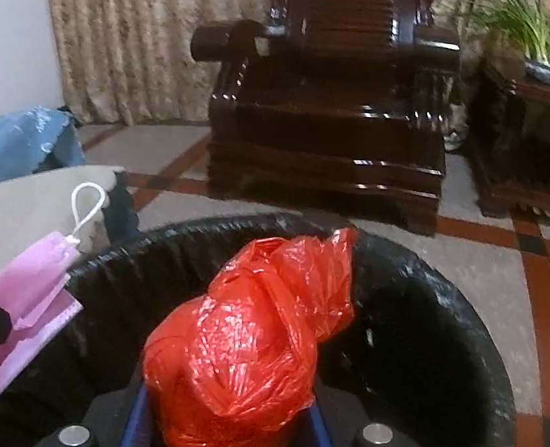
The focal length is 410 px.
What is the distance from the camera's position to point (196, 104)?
2243 millimetres

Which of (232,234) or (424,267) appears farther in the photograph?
(232,234)

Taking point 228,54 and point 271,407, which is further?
point 228,54

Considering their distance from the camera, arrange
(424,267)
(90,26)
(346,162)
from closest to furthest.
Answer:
(424,267) → (346,162) → (90,26)

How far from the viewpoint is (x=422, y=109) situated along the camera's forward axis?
43.50 inches

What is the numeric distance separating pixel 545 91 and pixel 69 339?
4.606 ft

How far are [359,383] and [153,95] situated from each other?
2.29 m

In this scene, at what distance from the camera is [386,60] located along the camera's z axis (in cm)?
152.6

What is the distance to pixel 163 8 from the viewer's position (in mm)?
1969

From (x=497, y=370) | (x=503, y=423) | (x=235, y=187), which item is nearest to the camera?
(x=503, y=423)

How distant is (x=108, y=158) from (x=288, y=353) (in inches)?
79.59

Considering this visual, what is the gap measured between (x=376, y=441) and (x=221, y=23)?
1.37 metres

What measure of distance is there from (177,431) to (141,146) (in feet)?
6.81

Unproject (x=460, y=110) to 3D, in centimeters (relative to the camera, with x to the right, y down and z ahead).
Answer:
(85.8, -52.5, 166.7)

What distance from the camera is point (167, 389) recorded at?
3.62 inches

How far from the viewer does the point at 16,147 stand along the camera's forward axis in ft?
2.66

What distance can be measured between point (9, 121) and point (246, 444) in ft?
3.66

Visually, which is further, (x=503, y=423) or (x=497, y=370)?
(x=497, y=370)

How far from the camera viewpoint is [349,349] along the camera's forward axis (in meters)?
0.31

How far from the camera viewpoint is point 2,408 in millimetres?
200

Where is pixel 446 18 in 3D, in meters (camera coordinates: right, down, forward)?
(0.754, -0.881, 1.459)

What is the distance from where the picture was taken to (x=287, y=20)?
1600mm

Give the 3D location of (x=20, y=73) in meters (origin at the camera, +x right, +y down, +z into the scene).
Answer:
(-1.511, -0.957, 1.989)
